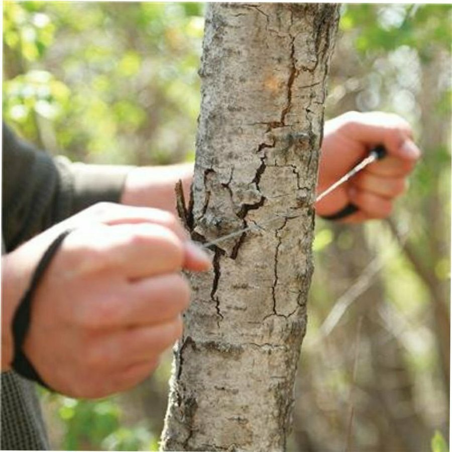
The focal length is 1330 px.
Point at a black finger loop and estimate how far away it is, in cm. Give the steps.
Position in the image: (26, 314)
Endpoints: (17, 372), (62, 232)
Apparent size = √((62 − 17)² + (372 − 232)²) = 147 px
Real size ≈ 10.1 cm
Distance from the camera = focal length × real size / apparent size = 1330 × 10.1 / 147 = 91.4 cm
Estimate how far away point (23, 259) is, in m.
0.92
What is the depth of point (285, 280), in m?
1.08
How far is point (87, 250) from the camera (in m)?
0.90
